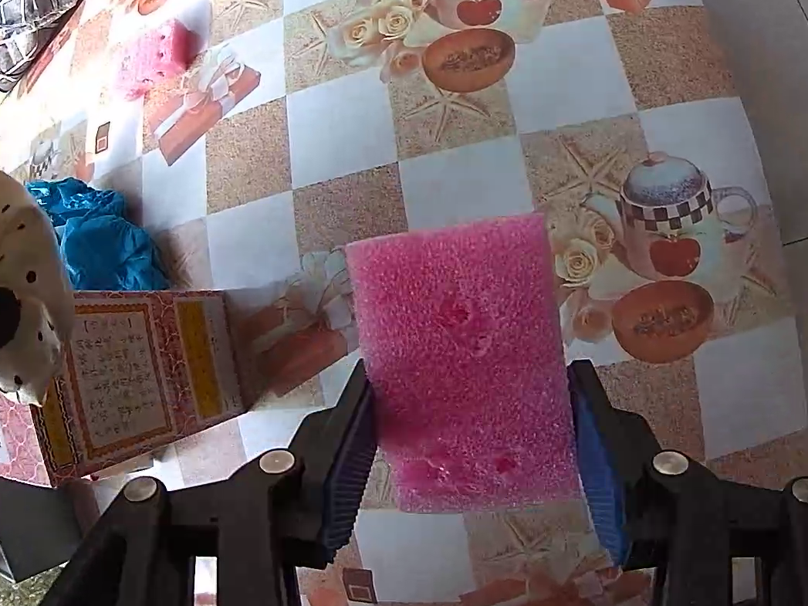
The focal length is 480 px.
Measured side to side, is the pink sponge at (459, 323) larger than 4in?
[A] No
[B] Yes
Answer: [A]
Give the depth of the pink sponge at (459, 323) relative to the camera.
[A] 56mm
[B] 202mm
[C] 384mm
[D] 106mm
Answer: [D]
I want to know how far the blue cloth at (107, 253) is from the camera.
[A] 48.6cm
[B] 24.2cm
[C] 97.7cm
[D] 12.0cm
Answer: [B]
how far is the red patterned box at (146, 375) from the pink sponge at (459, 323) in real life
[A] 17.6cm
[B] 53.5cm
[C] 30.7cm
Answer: [A]
